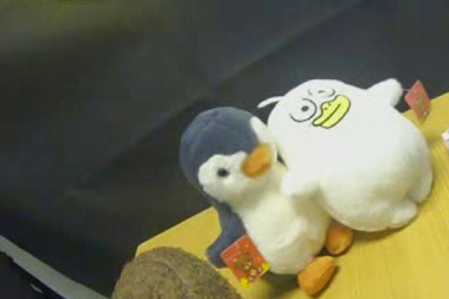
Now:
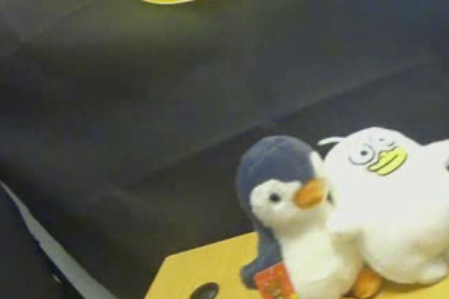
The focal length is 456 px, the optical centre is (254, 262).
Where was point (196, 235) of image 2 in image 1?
[161, 219]
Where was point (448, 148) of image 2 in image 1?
[391, 87]
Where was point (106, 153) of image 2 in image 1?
[53, 157]
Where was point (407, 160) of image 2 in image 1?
[352, 107]
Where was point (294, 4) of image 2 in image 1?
out of view
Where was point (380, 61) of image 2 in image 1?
[304, 14]
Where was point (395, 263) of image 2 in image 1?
[361, 213]
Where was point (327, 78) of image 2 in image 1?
[254, 40]
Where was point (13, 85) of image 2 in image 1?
out of view
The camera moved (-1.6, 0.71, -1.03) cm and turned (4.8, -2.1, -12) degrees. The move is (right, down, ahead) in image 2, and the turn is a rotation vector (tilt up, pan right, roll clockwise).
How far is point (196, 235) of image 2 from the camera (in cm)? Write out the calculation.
Match in image 1: (161, 219)
Lens distortion: too large to triangulate
Depth ≈ 91.5 cm
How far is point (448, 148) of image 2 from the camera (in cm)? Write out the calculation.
Match in image 1: (391, 87)
Lens distortion: too large to triangulate
Depth ≈ 48.0 cm
